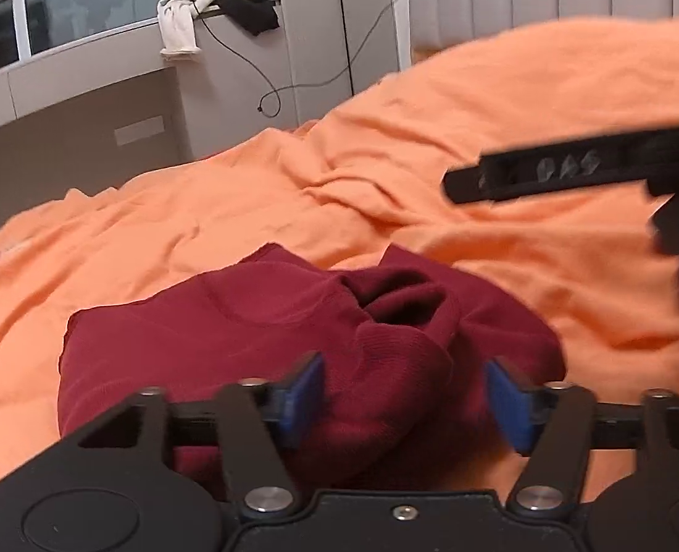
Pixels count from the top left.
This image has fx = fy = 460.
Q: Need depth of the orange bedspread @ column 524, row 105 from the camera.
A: 48.1cm
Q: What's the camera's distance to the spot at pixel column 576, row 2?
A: 82.4cm
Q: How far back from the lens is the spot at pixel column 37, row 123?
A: 170.8cm
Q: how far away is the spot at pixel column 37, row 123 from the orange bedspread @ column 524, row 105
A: 207.6cm
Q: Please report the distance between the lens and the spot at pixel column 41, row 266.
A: 48.1cm
